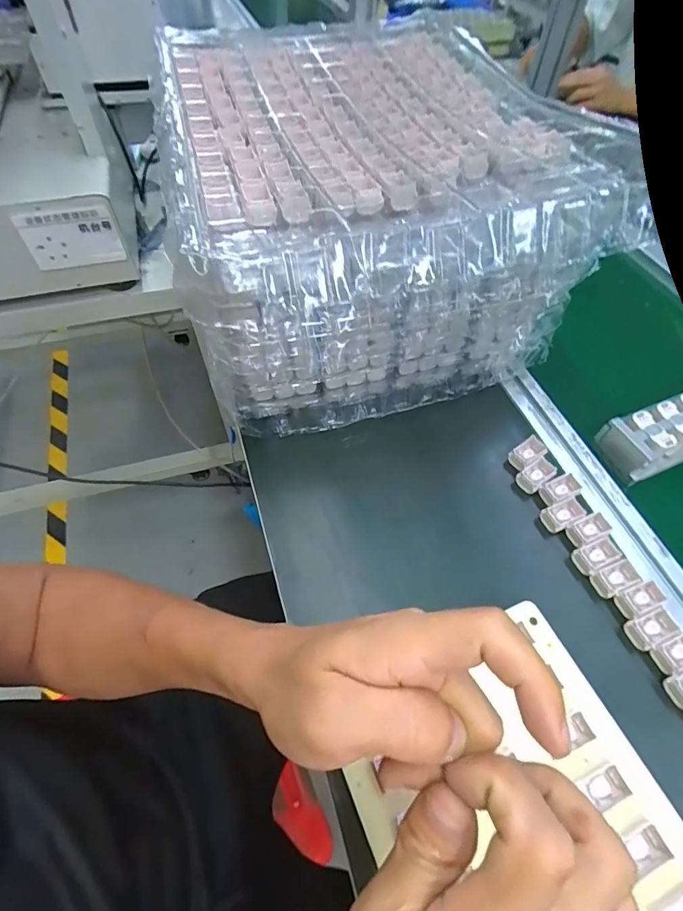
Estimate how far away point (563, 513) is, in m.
0.40
